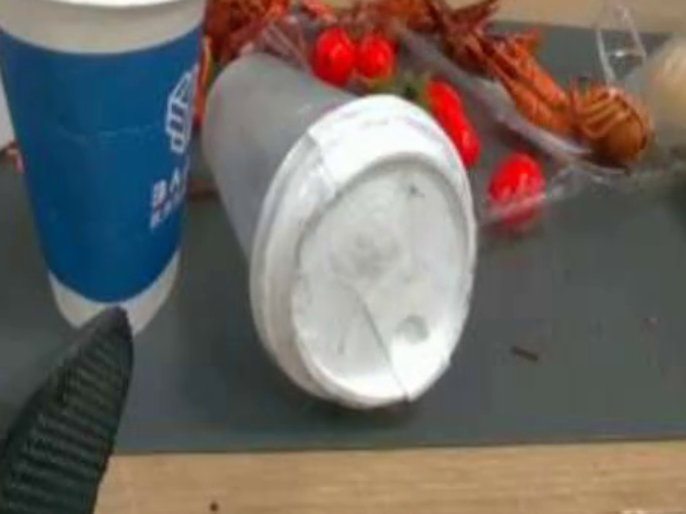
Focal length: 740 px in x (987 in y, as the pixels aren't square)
<question>Could you work out the distance between point x=376, y=457 and point x=477, y=118?
(A) 0.140 metres
(B) 0.227 metres</question>
<answer>B</answer>
<question>From the viewpoint of this shot, is point x=451, y=377 under 0.7 metres away?
(A) Yes
(B) No</question>
<answer>A</answer>
<question>For point x=477, y=118 and point x=229, y=235, which is farther from the camera?
(A) point x=477, y=118
(B) point x=229, y=235</question>
<answer>A</answer>
<question>Give the depth of point x=246, y=193 relative to the camera.
(A) 0.267 metres
(B) 0.678 metres
(C) 0.426 metres</question>
<answer>A</answer>
<question>Say the depth of point x=630, y=41.
(A) 0.602 metres
(B) 0.300 metres</question>
<answer>A</answer>
<question>Checking: how far is point x=412, y=252 from my camera right now?
(A) 0.467 metres
(B) 0.244 metres
(C) 0.893 metres</question>
<answer>B</answer>
<question>What's the depth of point x=376, y=457 in this frame?
(A) 0.259 metres
(B) 0.133 metres</question>
<answer>A</answer>
<question>Taking depth into account, what's the distance between point x=451, y=377 and point x=412, y=252?
(A) 0.035 metres
(B) 0.062 metres
(C) 0.020 metres
(D) 0.110 metres</question>
<answer>B</answer>
